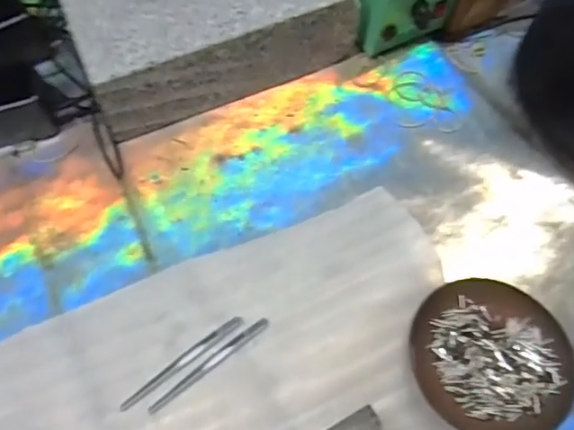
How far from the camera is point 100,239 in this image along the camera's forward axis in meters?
0.44

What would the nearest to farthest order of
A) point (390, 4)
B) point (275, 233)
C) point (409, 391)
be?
point (409, 391) → point (275, 233) → point (390, 4)

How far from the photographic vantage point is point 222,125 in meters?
0.50

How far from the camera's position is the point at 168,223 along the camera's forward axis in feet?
1.46

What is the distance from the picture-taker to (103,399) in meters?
0.38

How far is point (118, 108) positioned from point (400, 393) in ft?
1.07

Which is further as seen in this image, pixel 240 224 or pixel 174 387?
pixel 240 224

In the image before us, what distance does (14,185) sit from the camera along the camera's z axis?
1.537 feet

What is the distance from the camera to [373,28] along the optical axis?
0.51 meters

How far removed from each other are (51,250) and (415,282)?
29.4 cm

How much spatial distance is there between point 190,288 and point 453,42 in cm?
38.0

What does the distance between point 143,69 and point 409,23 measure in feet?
0.86

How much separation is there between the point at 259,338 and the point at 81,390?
134 millimetres

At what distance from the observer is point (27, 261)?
0.43 meters

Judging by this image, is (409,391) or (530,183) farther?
(530,183)

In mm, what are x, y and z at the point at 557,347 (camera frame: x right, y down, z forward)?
(198, 97, 385)

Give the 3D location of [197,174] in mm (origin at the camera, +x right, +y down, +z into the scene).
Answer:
(-80, -37, 472)

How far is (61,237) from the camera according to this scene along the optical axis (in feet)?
1.44

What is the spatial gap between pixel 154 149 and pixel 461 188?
280mm

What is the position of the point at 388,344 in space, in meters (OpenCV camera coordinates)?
(0.074, 0.095, 0.384)

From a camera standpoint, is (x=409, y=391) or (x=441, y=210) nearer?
(x=409, y=391)

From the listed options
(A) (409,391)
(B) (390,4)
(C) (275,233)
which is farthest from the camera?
(B) (390,4)

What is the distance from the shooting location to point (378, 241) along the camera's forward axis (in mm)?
417
